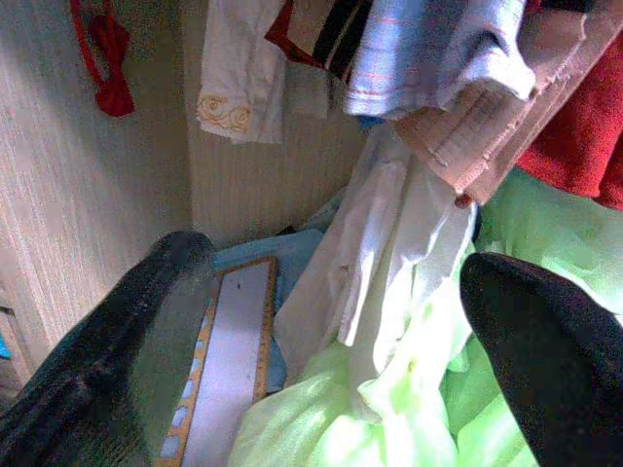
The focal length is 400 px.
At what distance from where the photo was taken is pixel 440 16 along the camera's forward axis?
14.5 cm

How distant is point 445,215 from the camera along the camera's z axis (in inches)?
8.93

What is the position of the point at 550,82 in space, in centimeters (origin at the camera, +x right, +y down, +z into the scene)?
(9.2, -5.9, 15.4)

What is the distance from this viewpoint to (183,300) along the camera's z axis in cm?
8.0

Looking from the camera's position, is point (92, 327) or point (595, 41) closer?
point (92, 327)

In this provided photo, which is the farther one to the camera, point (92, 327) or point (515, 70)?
point (515, 70)

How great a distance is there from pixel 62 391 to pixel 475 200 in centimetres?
18.4

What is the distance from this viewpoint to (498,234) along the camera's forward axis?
0.429 m

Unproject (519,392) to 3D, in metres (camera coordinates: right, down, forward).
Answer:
(0.041, 0.032, 0.080)

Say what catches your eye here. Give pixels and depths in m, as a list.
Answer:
- red bow (115, 95): 0.440 m
- embroidered white sleeve (235, 73): 0.406 m

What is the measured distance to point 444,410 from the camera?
0.369 m

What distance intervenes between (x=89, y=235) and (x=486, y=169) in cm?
44.1

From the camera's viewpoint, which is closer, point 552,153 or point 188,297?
point 188,297

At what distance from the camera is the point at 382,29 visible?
0.146m

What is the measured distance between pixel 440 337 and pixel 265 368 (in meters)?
0.335

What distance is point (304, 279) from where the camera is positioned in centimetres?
55.6

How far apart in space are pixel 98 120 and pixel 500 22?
0.440 m

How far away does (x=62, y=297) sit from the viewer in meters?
0.437
